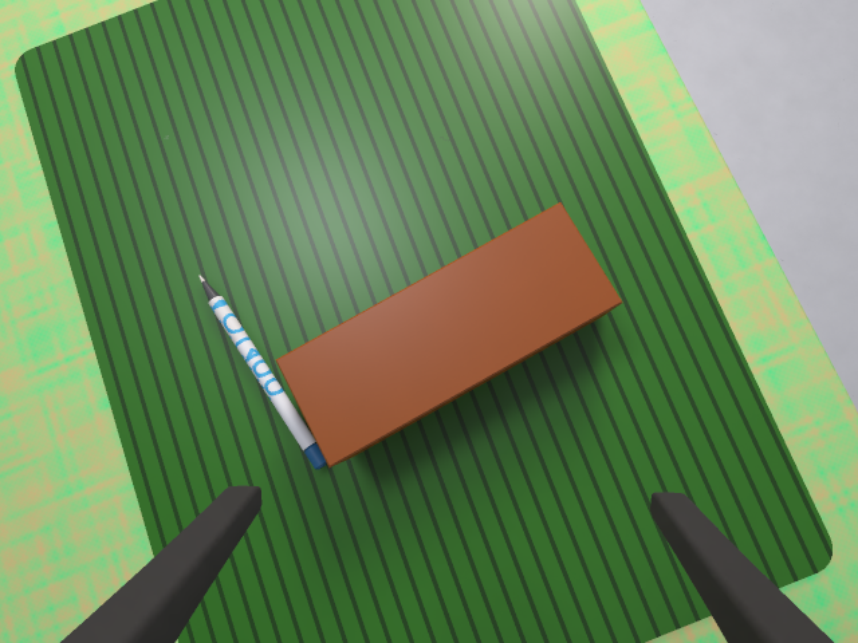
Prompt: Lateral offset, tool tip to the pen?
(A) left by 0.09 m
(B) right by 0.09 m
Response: A

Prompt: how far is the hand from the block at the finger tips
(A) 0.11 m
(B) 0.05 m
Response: A

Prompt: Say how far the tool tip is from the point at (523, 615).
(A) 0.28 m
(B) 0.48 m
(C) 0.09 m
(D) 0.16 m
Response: D

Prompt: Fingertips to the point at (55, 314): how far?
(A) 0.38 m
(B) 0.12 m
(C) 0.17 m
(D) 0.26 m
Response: D

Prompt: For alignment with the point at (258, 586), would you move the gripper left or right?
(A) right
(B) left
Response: B

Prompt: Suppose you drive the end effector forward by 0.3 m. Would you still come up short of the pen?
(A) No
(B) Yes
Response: A

